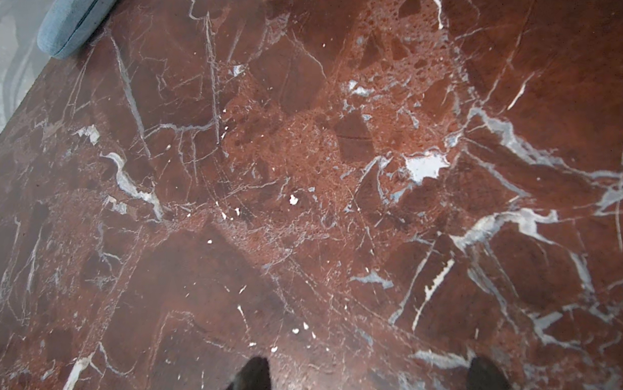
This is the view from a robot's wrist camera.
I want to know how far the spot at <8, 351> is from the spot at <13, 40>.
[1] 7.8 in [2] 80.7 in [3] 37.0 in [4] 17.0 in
4
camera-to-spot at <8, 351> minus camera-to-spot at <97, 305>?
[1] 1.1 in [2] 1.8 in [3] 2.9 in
2
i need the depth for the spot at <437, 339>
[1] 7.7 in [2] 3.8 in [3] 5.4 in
3
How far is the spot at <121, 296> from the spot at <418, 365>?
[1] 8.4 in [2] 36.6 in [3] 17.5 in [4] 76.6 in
1
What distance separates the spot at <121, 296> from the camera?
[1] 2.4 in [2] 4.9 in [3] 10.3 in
3
